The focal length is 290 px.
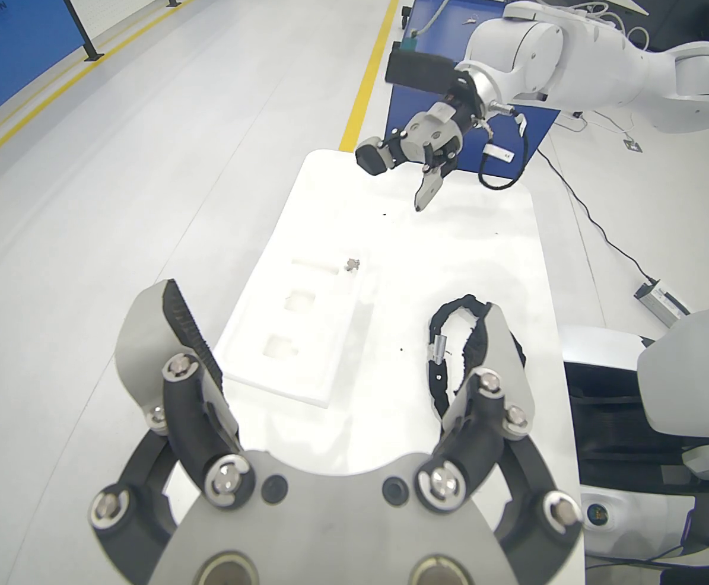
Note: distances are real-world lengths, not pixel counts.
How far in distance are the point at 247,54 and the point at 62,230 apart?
6.826ft

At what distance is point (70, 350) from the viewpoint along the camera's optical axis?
100.2cm

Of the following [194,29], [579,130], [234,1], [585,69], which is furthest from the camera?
[234,1]

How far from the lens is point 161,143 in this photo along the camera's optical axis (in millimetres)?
1653

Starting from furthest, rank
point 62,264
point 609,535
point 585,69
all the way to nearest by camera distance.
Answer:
point 62,264 > point 609,535 > point 585,69

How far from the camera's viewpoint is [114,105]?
1.85 m

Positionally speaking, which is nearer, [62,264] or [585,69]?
[585,69]

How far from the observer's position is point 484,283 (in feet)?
1.96

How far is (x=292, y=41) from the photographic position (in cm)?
244.9

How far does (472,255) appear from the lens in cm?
63.2

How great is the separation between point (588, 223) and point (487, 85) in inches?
67.21

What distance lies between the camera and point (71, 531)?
0.73 m

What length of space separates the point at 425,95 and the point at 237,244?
3.264 feet

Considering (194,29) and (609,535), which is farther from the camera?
(194,29)

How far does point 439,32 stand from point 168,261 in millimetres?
1328

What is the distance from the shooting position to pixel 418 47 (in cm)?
67.7

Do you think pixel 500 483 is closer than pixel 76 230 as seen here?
Yes

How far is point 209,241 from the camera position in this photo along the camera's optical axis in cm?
131.4

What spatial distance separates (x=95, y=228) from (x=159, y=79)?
159.5 cm

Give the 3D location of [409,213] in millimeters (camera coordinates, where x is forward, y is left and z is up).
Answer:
(680, -129, 187)

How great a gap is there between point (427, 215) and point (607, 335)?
2.294ft

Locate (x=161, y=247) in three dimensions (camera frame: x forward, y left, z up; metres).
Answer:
(1.278, 0.916, 0.216)

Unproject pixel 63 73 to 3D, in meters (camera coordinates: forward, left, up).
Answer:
(2.097, 2.574, 1.954)
